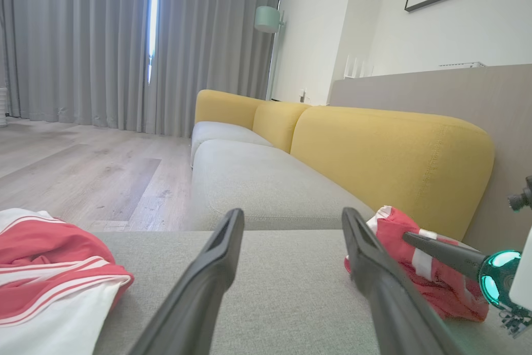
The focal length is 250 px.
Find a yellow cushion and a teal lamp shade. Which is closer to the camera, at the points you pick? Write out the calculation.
Yellow cushion: pixel (410, 160), depth ≈ 78.1 cm
Teal lamp shade: pixel (267, 16), depth ≈ 282.1 cm
Compare the depths: 78.1 < 282.1
Closer to the camera: yellow cushion
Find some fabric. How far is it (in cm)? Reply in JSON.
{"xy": [251, 178], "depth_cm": 82.5}
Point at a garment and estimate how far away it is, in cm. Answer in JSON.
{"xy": [45, 281], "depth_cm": 20.9}
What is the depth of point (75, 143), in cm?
213.8
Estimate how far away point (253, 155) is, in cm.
115.1
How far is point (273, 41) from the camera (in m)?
3.42
